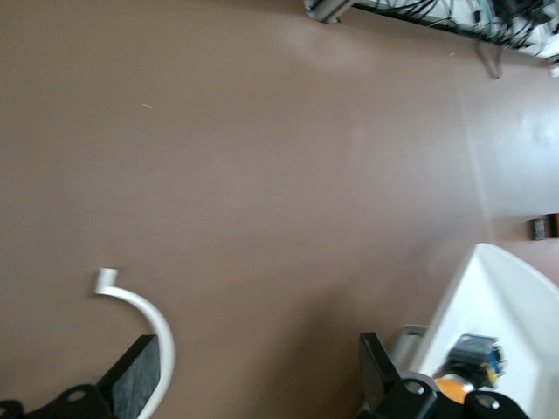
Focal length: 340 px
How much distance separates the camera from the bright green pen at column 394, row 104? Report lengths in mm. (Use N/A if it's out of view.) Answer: N/A
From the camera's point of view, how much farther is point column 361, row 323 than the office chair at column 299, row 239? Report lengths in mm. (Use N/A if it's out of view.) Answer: N/A
